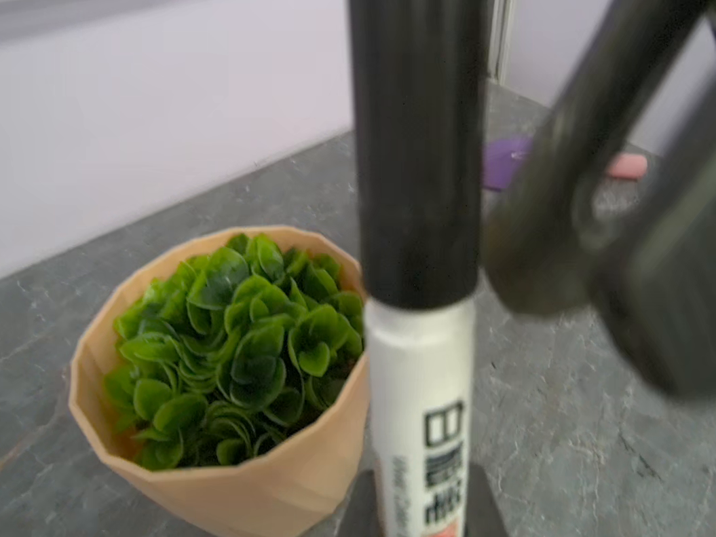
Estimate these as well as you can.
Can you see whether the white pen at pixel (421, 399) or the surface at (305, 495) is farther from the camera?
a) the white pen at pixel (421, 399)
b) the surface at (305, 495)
b
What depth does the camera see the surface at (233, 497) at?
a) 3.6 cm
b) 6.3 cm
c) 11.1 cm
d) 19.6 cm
d
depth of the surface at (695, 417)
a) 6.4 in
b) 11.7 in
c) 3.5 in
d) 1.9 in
b
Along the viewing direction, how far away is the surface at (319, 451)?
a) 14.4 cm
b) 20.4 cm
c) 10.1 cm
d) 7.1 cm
b
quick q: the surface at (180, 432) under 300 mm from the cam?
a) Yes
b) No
a
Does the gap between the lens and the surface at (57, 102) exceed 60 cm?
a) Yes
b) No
b
